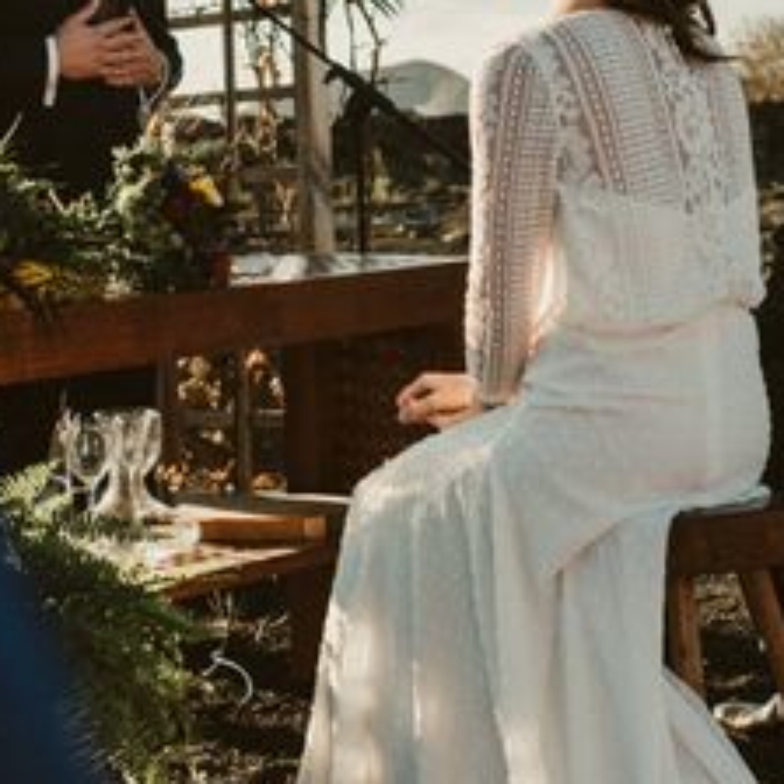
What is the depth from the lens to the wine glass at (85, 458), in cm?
486.7
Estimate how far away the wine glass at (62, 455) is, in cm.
482.8
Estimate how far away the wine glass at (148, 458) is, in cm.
490.6
